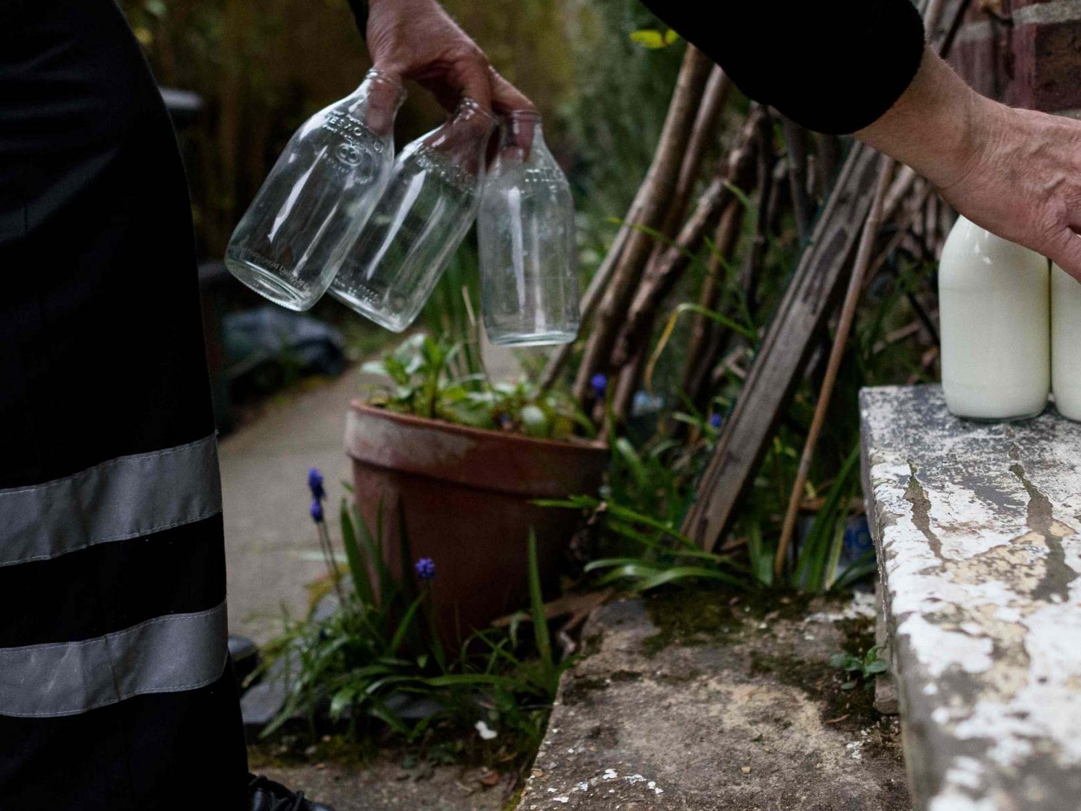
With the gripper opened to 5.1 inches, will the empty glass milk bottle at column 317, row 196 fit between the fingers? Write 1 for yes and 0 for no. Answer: 1
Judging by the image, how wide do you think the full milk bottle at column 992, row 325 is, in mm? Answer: 74 millimeters.
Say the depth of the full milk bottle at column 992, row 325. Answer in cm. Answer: 106.4 centimeters.
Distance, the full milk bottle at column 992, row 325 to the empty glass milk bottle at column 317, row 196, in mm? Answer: 514 millimeters.
